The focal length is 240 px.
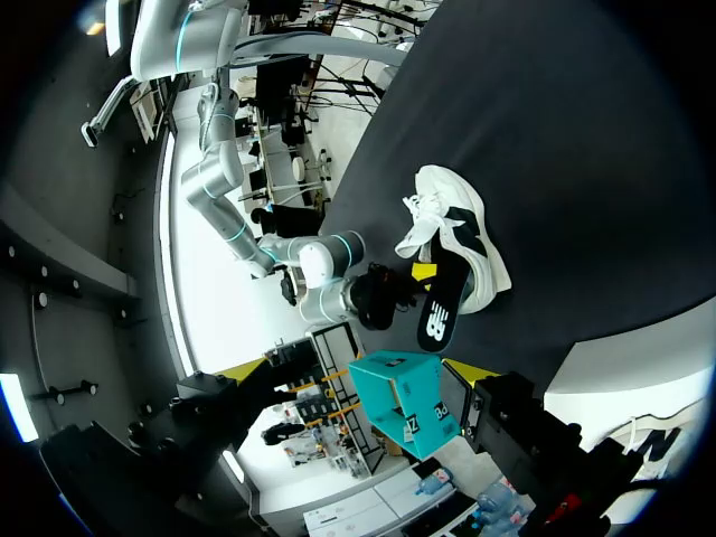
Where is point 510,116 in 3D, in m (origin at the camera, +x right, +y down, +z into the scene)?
(0.245, -0.249, 0.250)

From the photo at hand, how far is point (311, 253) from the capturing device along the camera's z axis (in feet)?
1.900

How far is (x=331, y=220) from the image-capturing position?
1.065 m

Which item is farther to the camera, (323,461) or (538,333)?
(323,461)

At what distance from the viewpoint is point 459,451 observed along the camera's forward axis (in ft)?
5.761

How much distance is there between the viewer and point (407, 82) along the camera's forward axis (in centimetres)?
40.4

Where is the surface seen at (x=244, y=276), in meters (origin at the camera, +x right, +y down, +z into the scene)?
(-1.646, 0.039, 3.214)

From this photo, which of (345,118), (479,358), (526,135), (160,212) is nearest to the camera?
(526,135)

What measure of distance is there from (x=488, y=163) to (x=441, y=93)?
0.181 meters

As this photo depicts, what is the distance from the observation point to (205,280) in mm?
2993

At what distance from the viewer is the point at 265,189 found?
127.53 inches

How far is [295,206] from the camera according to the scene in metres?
3.686

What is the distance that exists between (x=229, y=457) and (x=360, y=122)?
4393mm

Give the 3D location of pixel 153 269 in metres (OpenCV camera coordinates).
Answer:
(-2.831, -0.073, 2.406)

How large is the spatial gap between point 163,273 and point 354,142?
9.746 feet

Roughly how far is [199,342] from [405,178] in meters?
3.444

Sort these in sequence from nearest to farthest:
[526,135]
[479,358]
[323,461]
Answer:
[526,135], [479,358], [323,461]

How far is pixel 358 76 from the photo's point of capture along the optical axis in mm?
1575

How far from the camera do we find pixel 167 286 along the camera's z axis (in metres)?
2.446

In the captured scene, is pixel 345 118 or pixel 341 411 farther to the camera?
pixel 341 411

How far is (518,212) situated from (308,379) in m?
2.939

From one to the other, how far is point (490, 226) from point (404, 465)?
3698 mm

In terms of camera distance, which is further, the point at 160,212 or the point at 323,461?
the point at 323,461
